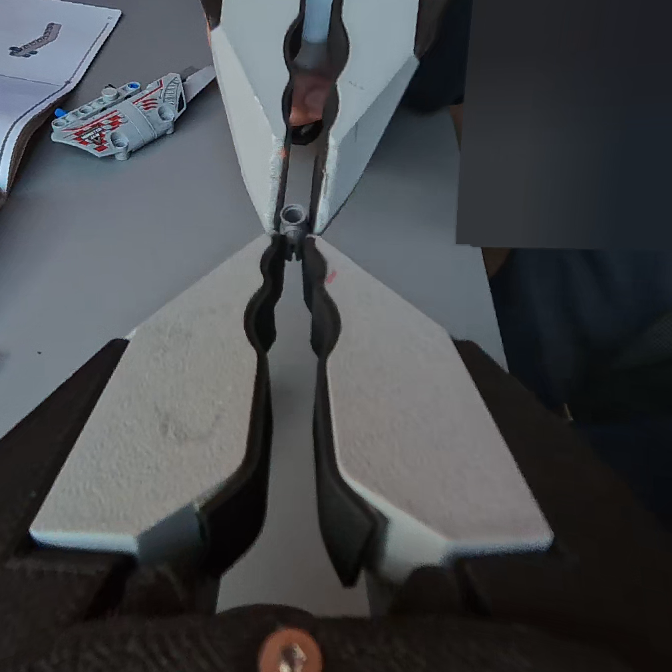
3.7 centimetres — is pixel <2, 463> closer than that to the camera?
no
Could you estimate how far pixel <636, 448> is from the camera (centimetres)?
20.9 centimetres
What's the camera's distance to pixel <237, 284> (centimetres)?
10.9 centimetres
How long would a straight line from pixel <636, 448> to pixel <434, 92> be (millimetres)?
231 millimetres
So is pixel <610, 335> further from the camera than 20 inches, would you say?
no
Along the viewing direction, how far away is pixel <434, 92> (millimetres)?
327 millimetres
